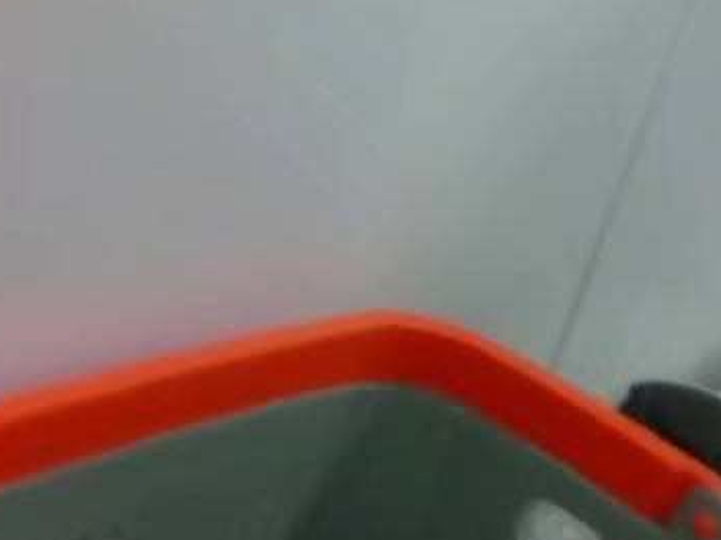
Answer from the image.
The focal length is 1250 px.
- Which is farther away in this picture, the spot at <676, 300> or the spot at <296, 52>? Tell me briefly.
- Farther: the spot at <676, 300>
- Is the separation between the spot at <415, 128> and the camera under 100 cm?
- yes
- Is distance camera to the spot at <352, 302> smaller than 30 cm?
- no
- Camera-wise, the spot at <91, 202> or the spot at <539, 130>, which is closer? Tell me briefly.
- The spot at <91, 202>.
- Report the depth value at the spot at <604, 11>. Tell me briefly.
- Close to 48 cm.
